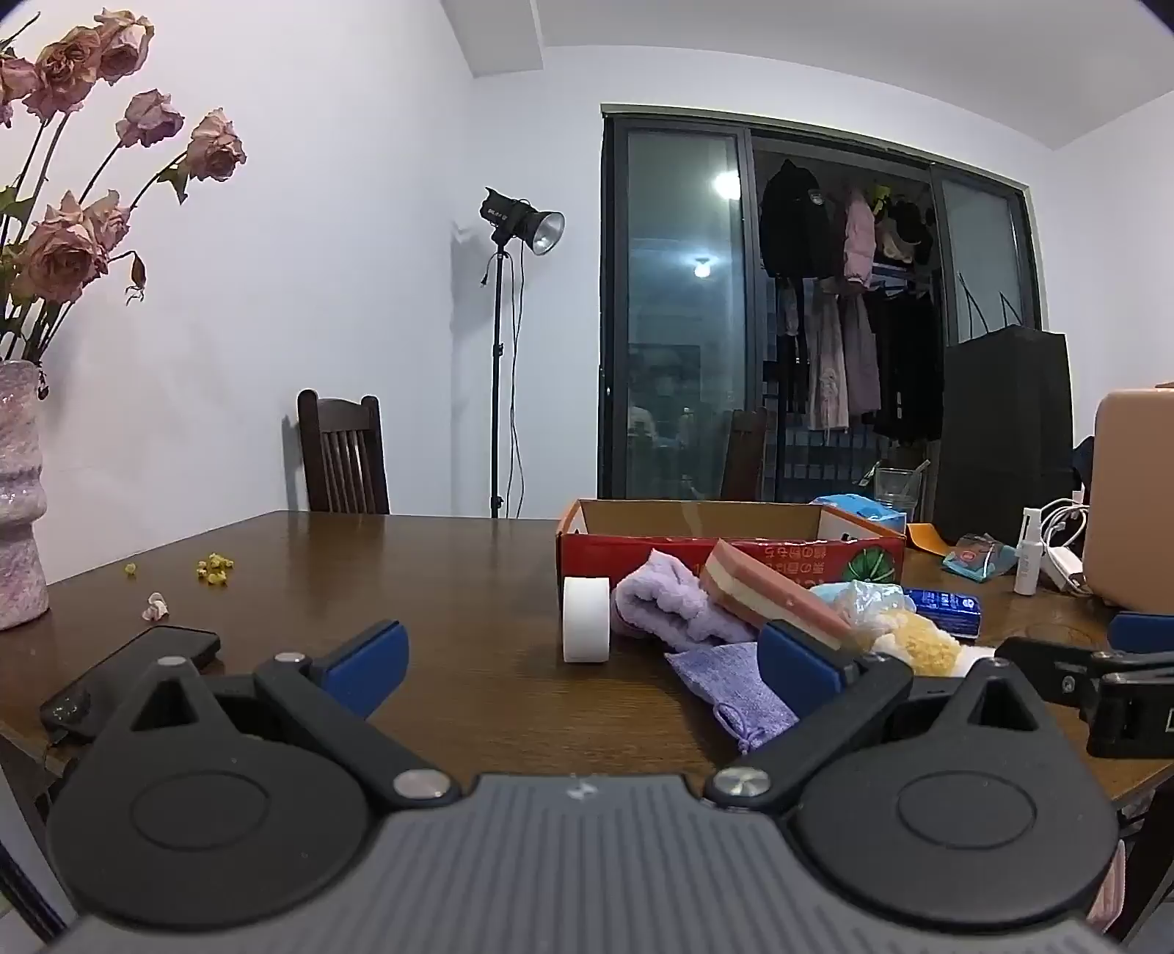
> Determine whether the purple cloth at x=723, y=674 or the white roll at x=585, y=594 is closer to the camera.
The closer one is the purple cloth.
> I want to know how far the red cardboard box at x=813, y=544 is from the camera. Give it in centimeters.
It's roughly 45.0 centimeters from the lens.
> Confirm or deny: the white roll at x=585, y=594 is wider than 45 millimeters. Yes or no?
no
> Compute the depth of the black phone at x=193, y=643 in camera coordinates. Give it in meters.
Looks like 0.308 meters.
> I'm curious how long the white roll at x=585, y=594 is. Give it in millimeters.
Maybe 56 millimeters.
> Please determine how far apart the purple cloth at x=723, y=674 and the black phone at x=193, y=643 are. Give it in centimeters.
It comes to 35.9 centimeters.
